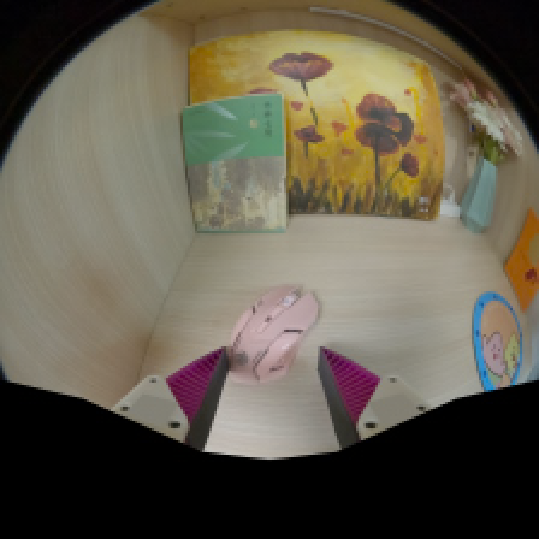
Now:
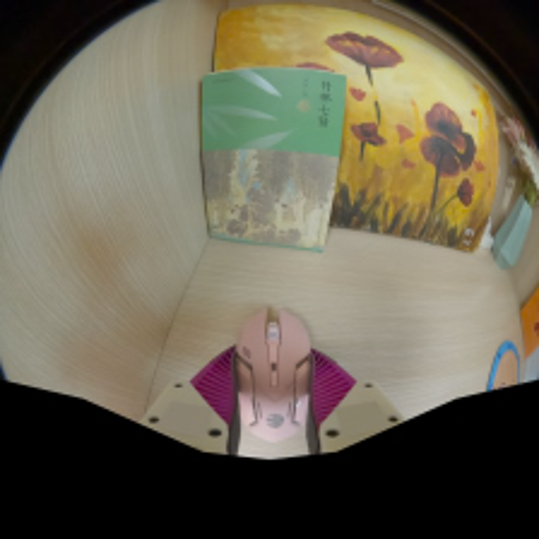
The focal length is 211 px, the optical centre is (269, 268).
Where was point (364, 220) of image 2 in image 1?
[318, 203]
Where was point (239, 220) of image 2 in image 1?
[217, 214]
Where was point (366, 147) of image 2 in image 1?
[309, 146]
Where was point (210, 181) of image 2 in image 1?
[194, 188]
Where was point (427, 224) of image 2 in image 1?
[376, 200]
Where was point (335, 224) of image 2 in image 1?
[294, 211]
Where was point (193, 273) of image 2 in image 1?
[184, 257]
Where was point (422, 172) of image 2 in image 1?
[361, 155]
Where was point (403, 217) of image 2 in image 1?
[352, 197]
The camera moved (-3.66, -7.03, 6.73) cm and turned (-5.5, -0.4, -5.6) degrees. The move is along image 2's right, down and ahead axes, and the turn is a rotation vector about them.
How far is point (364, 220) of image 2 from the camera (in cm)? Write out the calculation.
Match in image 1: (318, 203)
Lens distortion: too large to triangulate
Estimated depth ≈ 28.5 cm
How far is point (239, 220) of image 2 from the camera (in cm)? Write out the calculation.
Match in image 1: (217, 214)
Lens distortion: small
With the camera's turn undone = (217, 214) rotated by (5.5, 0.4, 5.6) degrees = (224, 187)
Disparity in y = 187 - 220 = -33 px
Pixels from centre = 187 - 268 = -81 px
Depth = (focal length · move down - pixels from centre · move ahead) / disparity = (211 · (-7.03) - (-81) · 6.73) / (-33) = (-1483.33 - (-545.13)) / (-33) = -938.2 / (-33) = 28.4 cm
